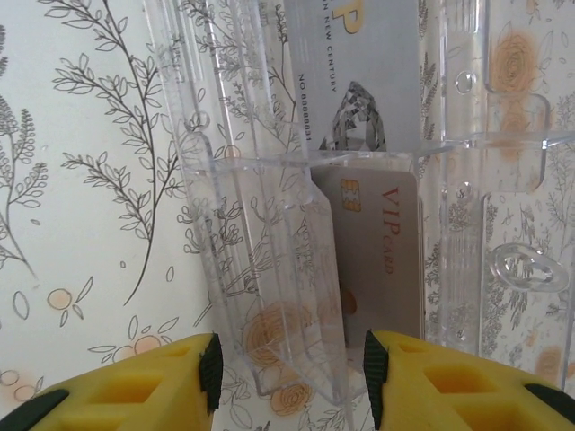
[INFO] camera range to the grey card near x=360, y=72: 10.6 cm
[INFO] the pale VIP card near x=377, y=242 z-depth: 12.1 cm
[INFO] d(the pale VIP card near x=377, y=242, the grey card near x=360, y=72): 5.6 cm
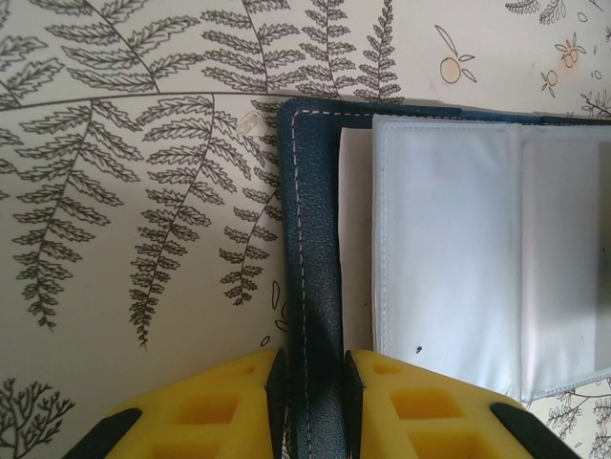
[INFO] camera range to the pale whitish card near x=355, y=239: 9.7 cm
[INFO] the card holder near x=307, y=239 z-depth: 9.1 cm
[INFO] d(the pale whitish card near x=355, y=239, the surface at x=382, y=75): 4.7 cm
